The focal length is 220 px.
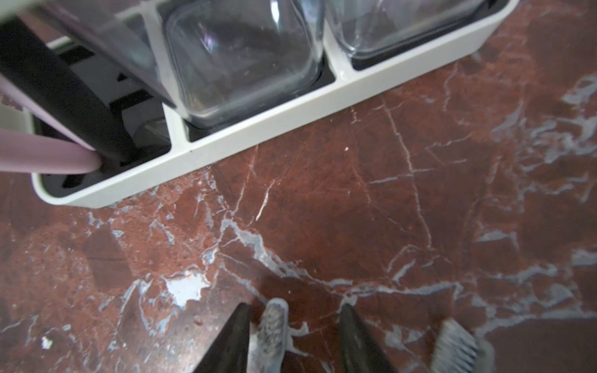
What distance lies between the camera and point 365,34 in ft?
0.303

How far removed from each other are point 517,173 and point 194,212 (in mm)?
152

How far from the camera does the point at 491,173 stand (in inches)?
4.03

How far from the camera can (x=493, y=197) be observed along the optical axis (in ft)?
0.331

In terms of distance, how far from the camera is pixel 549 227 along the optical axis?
0.320 feet

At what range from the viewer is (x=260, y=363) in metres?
0.099

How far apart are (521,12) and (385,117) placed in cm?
8.2

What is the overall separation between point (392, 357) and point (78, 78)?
0.156 meters

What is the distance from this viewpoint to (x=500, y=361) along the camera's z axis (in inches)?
3.62

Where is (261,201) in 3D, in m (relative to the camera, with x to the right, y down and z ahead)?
(-0.019, 0.007, 0.109)

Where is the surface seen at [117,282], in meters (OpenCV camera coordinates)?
(-0.092, 0.045, 0.110)

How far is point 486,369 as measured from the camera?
84mm

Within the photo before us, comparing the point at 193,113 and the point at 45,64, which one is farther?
the point at 193,113

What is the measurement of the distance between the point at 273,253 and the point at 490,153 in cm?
10.9

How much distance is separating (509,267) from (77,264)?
0.206 m

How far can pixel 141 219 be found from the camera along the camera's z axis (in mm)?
113

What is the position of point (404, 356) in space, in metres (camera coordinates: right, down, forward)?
(0.044, 0.067, 0.095)

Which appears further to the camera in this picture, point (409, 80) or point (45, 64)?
point (409, 80)

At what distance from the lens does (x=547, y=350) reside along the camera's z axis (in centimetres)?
9.1

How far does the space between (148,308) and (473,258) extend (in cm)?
15.2
